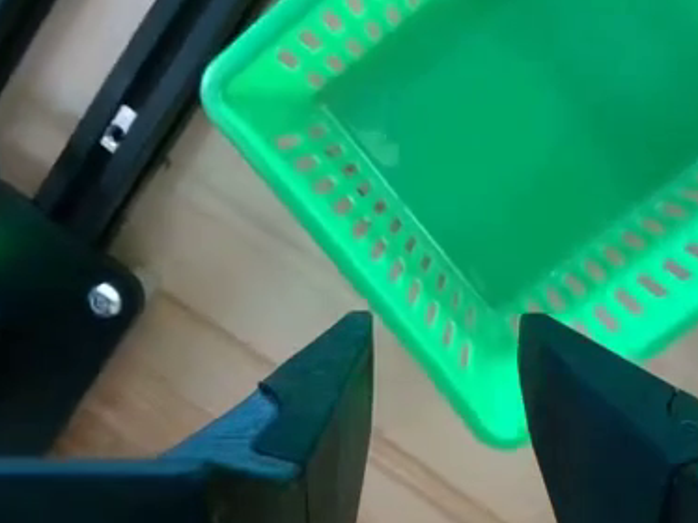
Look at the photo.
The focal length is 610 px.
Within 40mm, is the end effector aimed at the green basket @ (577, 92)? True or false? false
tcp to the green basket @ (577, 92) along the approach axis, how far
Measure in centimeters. 9.3cm
